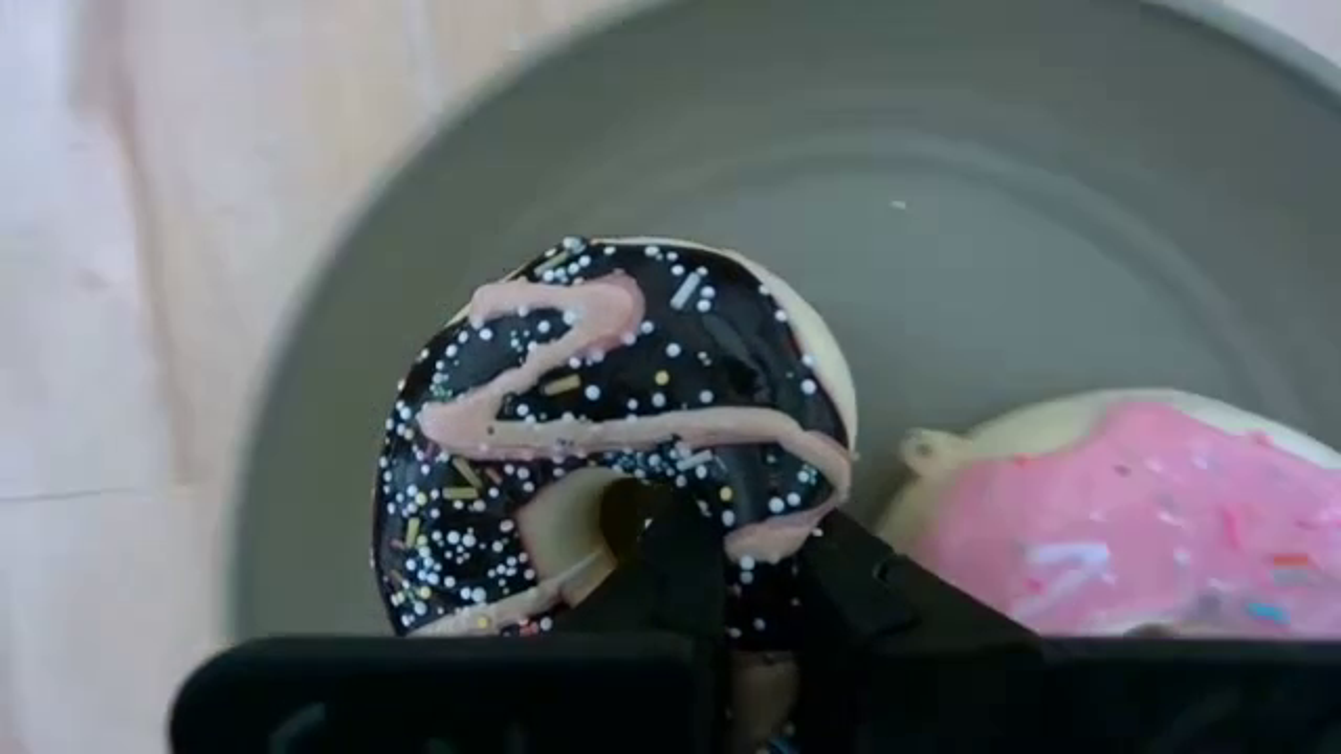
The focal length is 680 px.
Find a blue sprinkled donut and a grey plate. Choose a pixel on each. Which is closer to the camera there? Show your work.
Blue sprinkled donut: pixel (631, 363), depth ≈ 8.5 cm
Grey plate: pixel (1027, 176), depth ≈ 10.8 cm
Compare the depths: 8.5 < 10.8
Closer to the camera: blue sprinkled donut
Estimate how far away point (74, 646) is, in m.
0.138
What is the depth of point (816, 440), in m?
0.083
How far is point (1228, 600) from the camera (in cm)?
8.9
